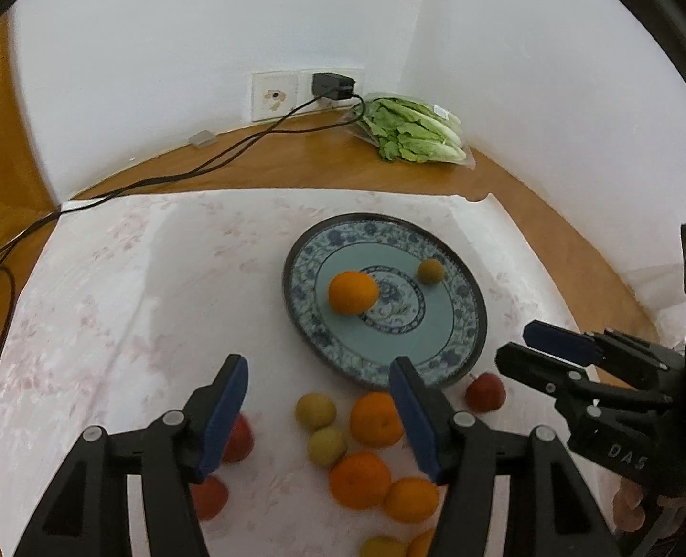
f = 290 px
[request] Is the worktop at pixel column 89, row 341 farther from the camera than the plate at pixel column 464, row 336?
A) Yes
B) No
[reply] B) No
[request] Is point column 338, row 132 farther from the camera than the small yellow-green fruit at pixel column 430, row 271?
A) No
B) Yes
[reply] B) Yes
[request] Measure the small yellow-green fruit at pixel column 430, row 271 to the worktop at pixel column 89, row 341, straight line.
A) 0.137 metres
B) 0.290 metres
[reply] B) 0.290 metres
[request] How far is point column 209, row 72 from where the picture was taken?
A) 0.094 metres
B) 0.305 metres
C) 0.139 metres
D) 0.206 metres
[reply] B) 0.305 metres
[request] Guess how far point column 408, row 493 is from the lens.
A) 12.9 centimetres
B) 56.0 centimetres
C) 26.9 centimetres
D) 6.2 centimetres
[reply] A) 12.9 centimetres
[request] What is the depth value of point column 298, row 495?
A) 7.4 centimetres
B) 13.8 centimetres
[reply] B) 13.8 centimetres
